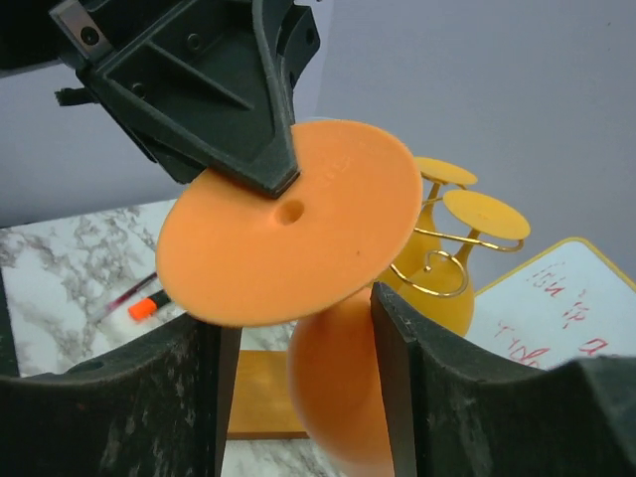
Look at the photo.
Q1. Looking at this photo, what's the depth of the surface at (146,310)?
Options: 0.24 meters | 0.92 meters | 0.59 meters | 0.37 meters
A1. 0.59 meters

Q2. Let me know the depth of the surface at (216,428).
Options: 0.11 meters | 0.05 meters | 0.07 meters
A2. 0.11 meters

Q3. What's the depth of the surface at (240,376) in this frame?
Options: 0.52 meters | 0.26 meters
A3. 0.52 meters

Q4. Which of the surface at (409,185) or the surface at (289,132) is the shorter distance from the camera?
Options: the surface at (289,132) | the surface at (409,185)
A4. the surface at (409,185)

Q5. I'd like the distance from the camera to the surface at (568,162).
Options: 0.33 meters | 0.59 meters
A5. 0.59 meters

